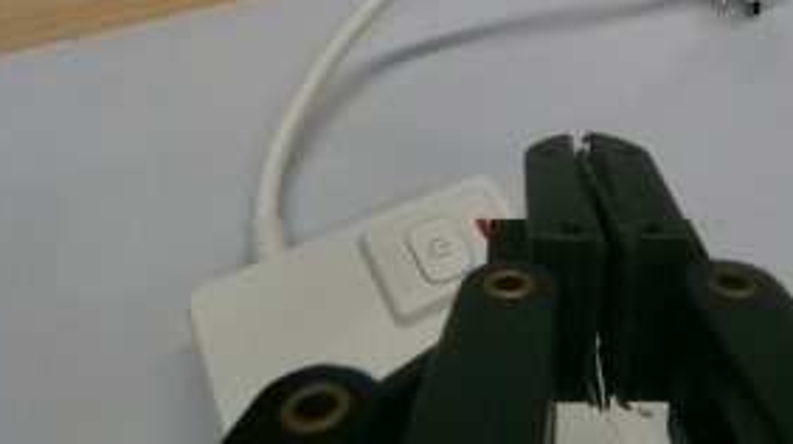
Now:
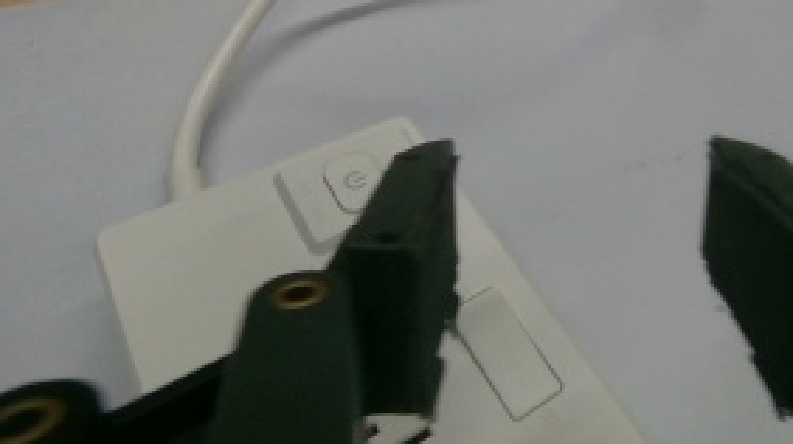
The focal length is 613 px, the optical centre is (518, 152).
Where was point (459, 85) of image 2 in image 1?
[534, 129]
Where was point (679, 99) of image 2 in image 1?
[760, 151]
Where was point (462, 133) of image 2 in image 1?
hidden
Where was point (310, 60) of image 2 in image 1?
[386, 97]
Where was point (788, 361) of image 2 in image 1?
on the gripper
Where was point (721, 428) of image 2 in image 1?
out of view
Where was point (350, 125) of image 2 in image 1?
[425, 170]
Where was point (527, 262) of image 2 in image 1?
hidden
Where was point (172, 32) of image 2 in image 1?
[252, 63]
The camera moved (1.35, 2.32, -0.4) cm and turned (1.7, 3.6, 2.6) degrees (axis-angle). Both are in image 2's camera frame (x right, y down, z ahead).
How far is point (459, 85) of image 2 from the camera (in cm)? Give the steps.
Match in image 1: (534, 129)
Lens distortion: small
With the camera's turn undone = (534, 129) rotated by (-1.7, -3.6, -2.6) degrees = (495, 147)
Shift in y = 147 − 85 = 62 px
Pixels from centre = 147 − 152 = -5 px
Depth = (focal length × move down − pixels from centre × move ahead) / shift = (613 × 2.32 − (-5) × (-0.4)) / 62 = (1422.16 − 2) / 62 = 1420.16 / 62 = 22.9 cm
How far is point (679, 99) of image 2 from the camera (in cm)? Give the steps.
Match in image 1: (760, 151)
Lens distortion: small
With the camera's turn undone = (760, 151) rotated by (-1.7, -3.6, -2.6) degrees = (717, 159)
Shift in y = 159 − 99 = 60 px
Pixels from centre = 159 − 152 = 7 px
Depth = (focal length × move down − pixels from centre × move ahead) / shift = (613 × 2.32 − 7 × (-0.4)) / 60 = (1422.16 − (-2.8)) / 60 = 1424.96 / 60 = 23.7 cm
